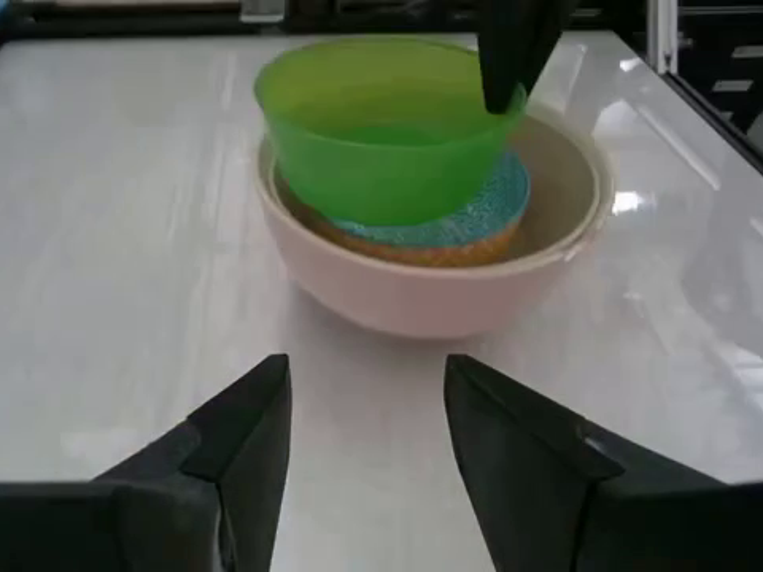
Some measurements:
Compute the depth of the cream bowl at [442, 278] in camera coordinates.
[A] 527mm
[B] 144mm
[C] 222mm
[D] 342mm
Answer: C
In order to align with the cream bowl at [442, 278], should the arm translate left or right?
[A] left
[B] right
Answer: B
